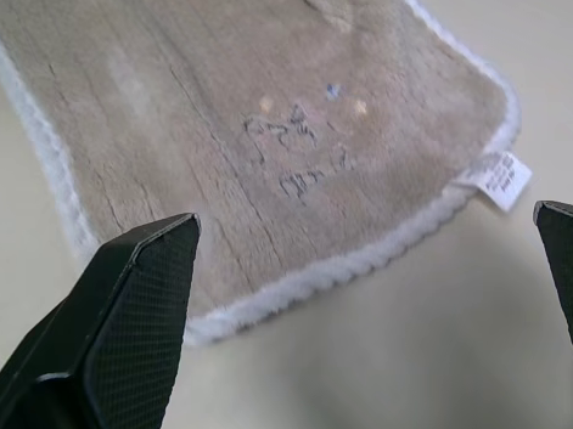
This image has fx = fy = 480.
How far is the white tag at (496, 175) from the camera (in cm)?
18.5
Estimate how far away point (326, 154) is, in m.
0.189
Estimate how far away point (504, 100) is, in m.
0.220
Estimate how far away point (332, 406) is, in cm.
13.5
